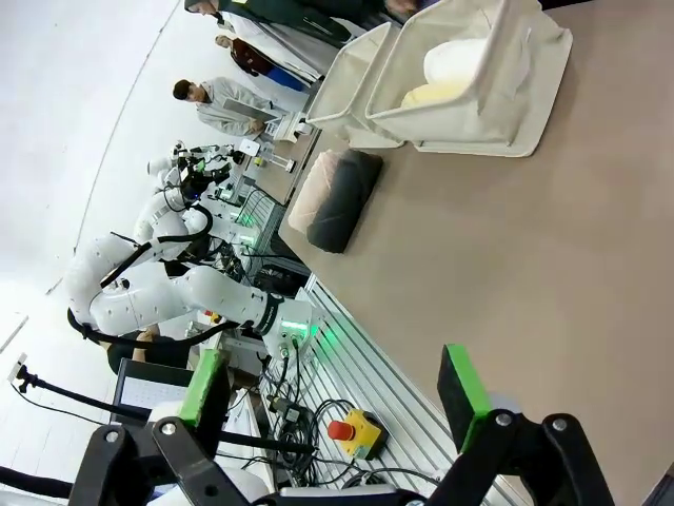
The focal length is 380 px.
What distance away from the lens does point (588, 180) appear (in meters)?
0.337

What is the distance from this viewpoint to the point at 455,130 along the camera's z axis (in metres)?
0.453

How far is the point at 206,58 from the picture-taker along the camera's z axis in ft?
15.033

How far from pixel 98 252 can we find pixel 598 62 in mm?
1175

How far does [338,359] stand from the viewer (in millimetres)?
931

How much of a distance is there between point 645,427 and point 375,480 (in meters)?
0.541

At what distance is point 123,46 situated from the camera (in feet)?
13.271

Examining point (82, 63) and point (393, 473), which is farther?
point (82, 63)

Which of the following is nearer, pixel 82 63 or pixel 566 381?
pixel 566 381

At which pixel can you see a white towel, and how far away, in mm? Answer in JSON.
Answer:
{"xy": [462, 58], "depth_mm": 484}

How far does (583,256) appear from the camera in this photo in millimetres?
322

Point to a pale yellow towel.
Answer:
[434,95]

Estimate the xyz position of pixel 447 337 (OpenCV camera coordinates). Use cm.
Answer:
(13.5, 9.6, 45.5)

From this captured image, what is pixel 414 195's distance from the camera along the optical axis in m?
0.619

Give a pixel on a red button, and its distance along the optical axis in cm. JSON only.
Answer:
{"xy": [348, 430], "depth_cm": 66.5}

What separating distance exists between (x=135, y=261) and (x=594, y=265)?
43.83 inches

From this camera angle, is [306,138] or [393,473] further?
[306,138]

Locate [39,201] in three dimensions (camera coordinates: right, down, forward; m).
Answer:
(-4.031, -0.790, 3.988)

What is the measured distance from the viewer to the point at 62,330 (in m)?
3.218

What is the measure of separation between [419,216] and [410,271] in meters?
0.090
